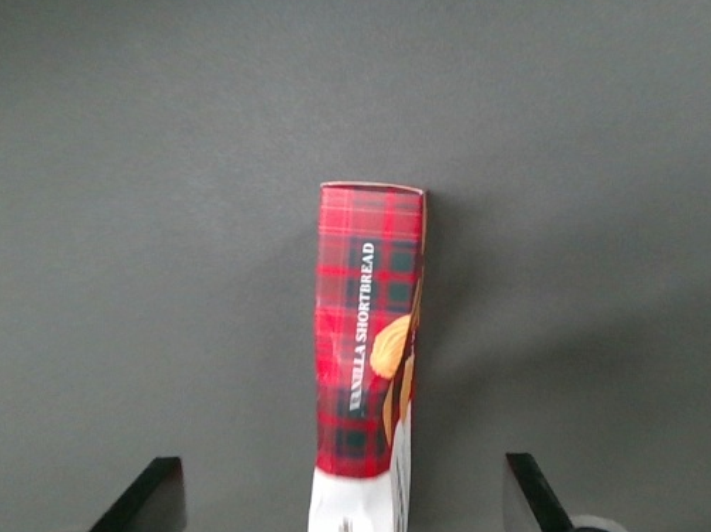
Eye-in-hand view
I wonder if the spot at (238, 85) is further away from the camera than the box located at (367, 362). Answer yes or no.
yes

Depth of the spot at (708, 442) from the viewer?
0.306 m

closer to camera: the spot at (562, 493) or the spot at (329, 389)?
the spot at (329, 389)

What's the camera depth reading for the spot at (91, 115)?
0.327 m

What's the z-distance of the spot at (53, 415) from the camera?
0.355 m

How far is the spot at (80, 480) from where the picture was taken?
0.358 m

